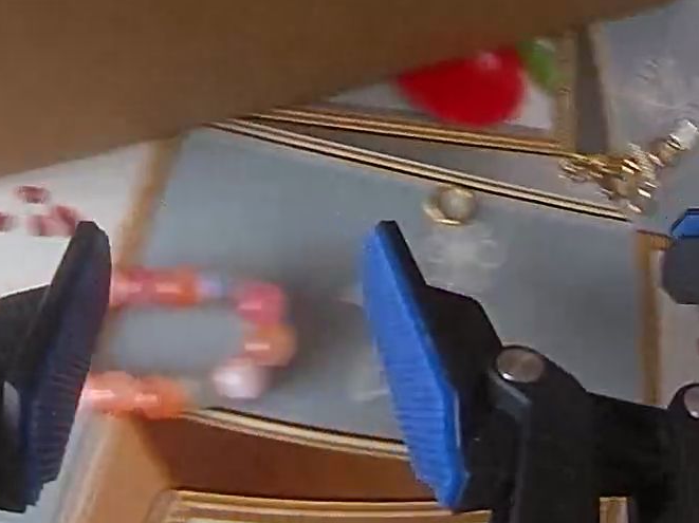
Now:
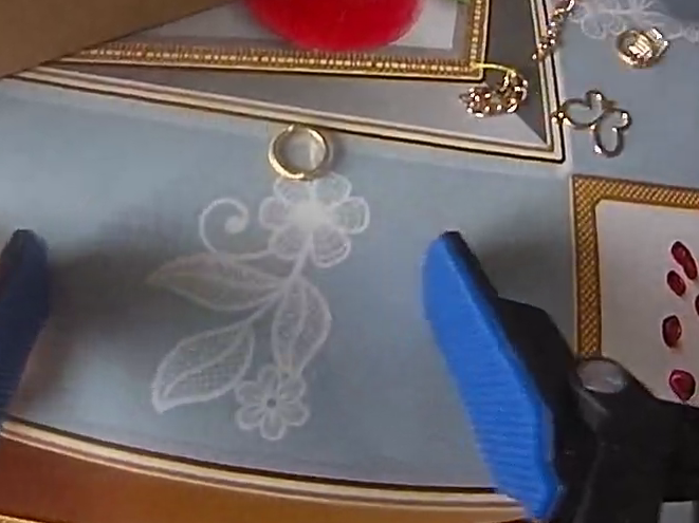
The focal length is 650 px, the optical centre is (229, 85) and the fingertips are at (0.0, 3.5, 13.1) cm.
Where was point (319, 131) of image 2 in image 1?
[460, 188]
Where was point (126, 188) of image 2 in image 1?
[317, 226]
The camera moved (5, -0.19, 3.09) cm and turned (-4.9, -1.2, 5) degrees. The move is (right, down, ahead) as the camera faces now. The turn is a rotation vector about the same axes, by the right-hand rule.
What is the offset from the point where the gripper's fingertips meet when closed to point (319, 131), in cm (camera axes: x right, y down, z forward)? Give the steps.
Same point in image 1: (460, 188)
Lens distortion: too large to triangulate
Depth by eye ≈ 14.1 cm
Right of the camera = (x - centre x) * depth / focal length = (319 - 229) * 14.1 / 650 = 2.0 cm
Down from the camera = (y - centre y) * depth / focal length = (131 - 85) * 14.1 / 650 = 1.0 cm
From the fingertips = (right, down, depth) - fingertips = (2.0, 1.0, 14.1) - (0.0, 3.5, 13.1) = (2.0, -2.5, 1.0) cm
Between the fingers? no
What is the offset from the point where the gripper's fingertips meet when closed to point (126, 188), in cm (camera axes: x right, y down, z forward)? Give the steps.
Same point in image 1: (317, 226)
Lens distortion: small
With the camera's turn undone = (317, 226) rotated by (4.9, 1.2, -5) degrees = (339, 160)
Disparity in x = 339 - 126 = 213 px
Pixels from centre = 339 - 229 = 110 px
Depth = (focal length * move right - pixels from centre * move ahead) / disparity = (650 * 5 - 110 * 3.09) / 213 = (3250 - 339.9) / 213 = 2910.1 / 213 = 13.7 cm
Right of the camera = (x - centre x) * depth / focal length = (126 - 229) * 13.7 / 650 = -2.2 cm
Down from the camera = (y - centre y) * depth / focal length = (188 - 85) * 13.7 / 650 = 2.2 cm
From the fingertips = (right, down, depth) - fingertips = (-2.2, 2.2, 13.7) - (0.0, 3.5, 13.1) = (-2.2, -1.3, 0.6) cm
Between the fingers? maybe
